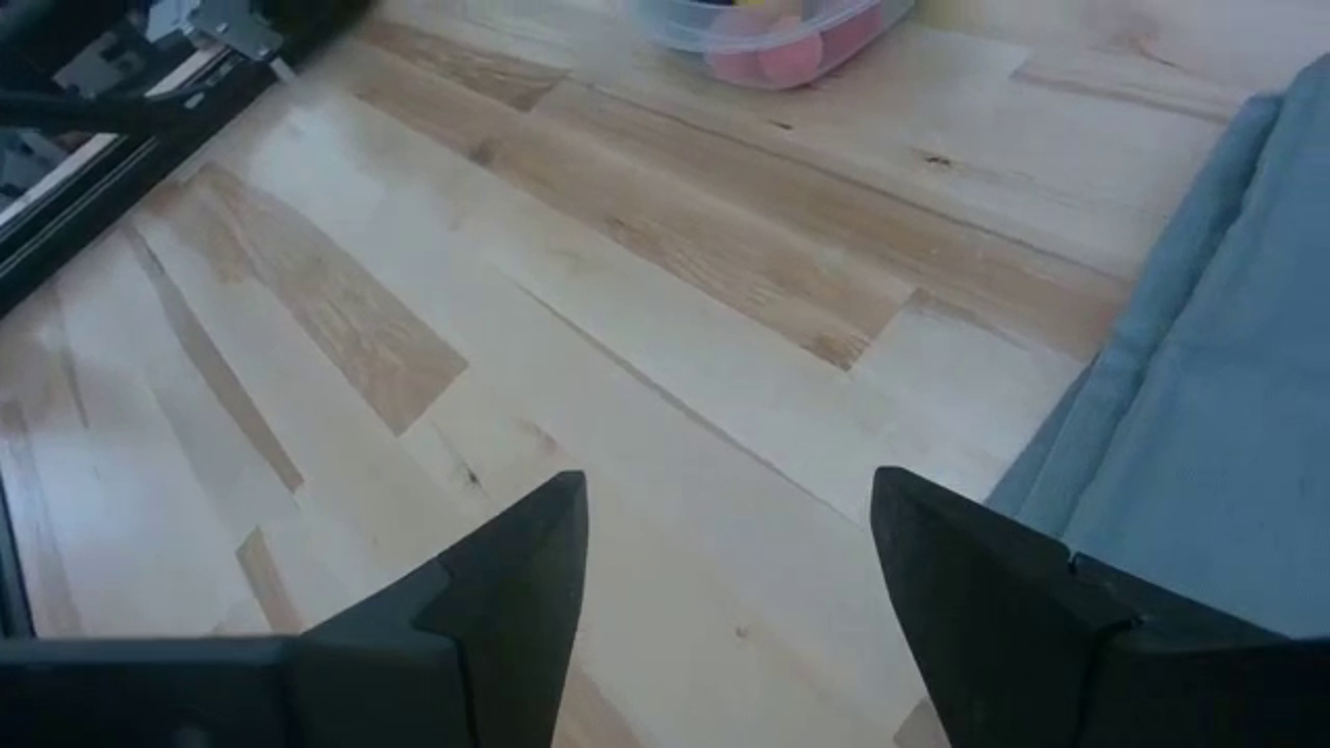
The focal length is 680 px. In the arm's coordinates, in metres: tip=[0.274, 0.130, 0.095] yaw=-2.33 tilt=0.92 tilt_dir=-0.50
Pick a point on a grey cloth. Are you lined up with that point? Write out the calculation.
Grey cloth: pixel (1171, 474)
Spot straight below the gripper: (824, 622)
Error right in the image ≈ 0.100 m
Error up in the image ≈ 0.031 m
Image right, in the arm's axes = (cos(yaw), sin(yaw)) = (cos(-2.33), sin(-2.33)) = (-0.688, -0.725)
Image up, in the arm's axes = (-sin(yaw), cos(yaw)) = (0.725, -0.688)
Move = error right × image right + error up × image up = 0.100 × (-0.688, -0.725) + 0.031 × (0.725, -0.688) = (-0.046, -0.094) m
Goal = tip + move = (0.274, 0.130) + (-0.046, -0.094) = (0.228, 0.036) m
Length of the move = √((-0.046)² + (-0.094)²) = 0.105 m
Lined up (within 0.02 m)? 0.105 ≥ 0.02, so no
